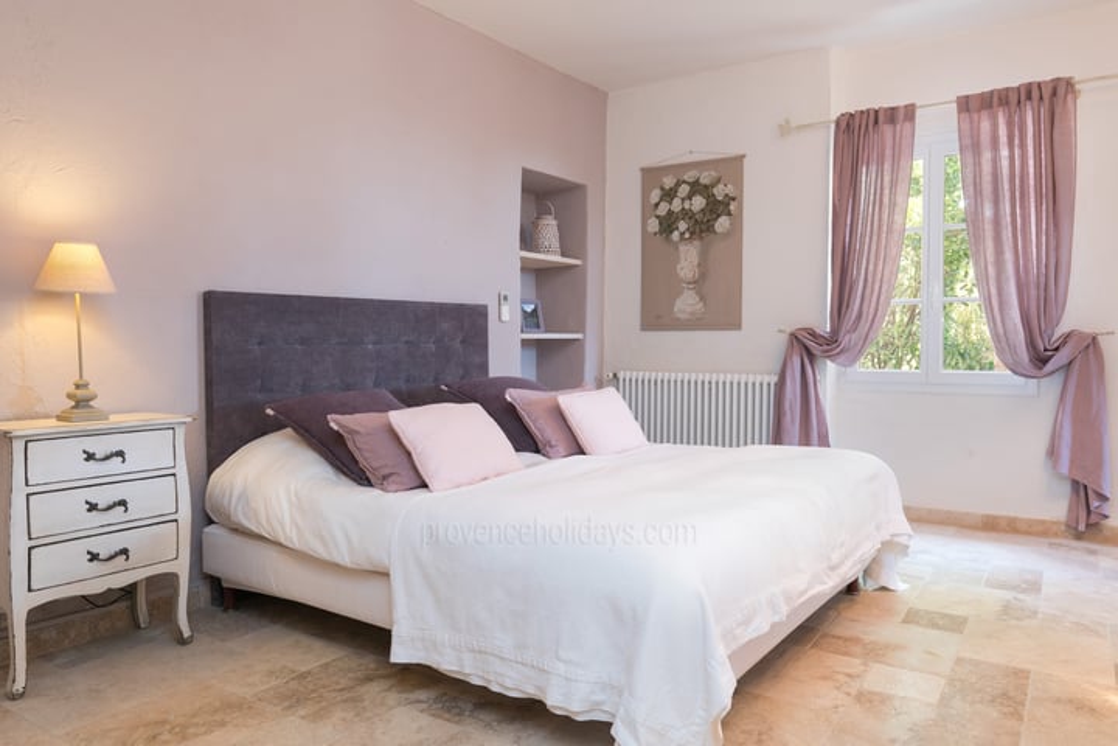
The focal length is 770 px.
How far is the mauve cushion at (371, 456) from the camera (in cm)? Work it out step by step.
Endpoints: (329, 415), (425, 485)
Actual size ≈ 39.3 cm
Apparent size = √((425 − 329)² + (485 − 415)²) = 119 px
Depth = focal length × actual size / apparent size = 770 × 39.3 / 119 = 254.3 cm
